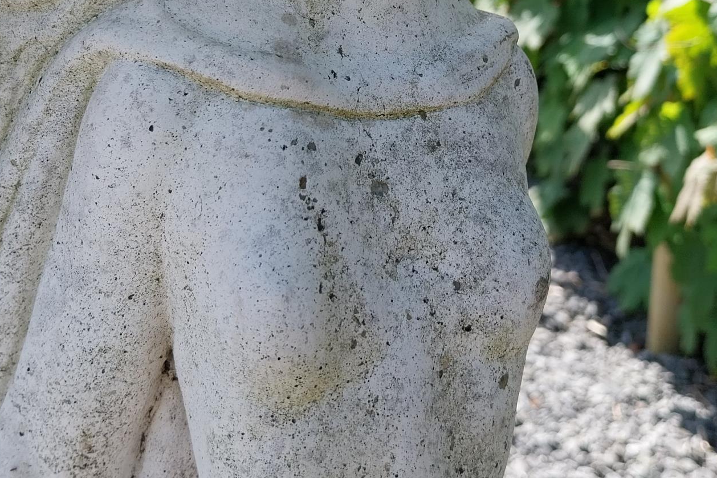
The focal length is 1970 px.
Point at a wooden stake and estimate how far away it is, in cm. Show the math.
Position in the image: (662, 304)
Edge pixels: (662, 244), (664, 351)
Size in pixels = √((664 - 662)² + (351 - 244)²) = 107 px
True size ≈ 11.9 cm
Distance from the camera = focal length · true size / size in pixels = 1970 · 11.9 / 107 = 219.1 cm
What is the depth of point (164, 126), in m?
0.988
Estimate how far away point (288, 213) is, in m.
0.965
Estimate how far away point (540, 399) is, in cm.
207.2
